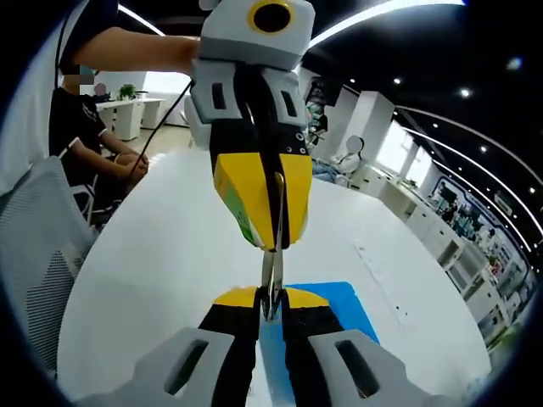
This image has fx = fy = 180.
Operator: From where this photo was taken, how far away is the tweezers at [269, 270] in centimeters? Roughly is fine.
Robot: 9 centimeters
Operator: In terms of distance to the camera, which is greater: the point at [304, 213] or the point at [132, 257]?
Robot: the point at [132, 257]
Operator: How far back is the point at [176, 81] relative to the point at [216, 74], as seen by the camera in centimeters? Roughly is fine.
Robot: 294 centimeters
